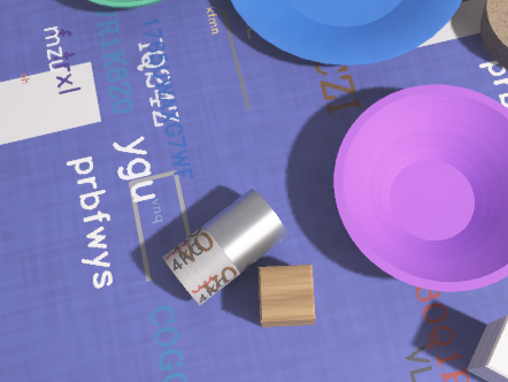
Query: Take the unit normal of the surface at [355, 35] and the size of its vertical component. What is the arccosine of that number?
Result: roughly 26 deg
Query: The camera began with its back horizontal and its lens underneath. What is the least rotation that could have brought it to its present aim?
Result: roughly 18 deg
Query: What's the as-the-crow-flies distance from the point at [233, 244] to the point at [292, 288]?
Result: roughly 3.8 cm
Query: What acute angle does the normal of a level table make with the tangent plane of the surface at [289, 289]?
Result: roughly 90 deg
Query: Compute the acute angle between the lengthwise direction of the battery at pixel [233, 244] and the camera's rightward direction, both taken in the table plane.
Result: roughly 38 deg
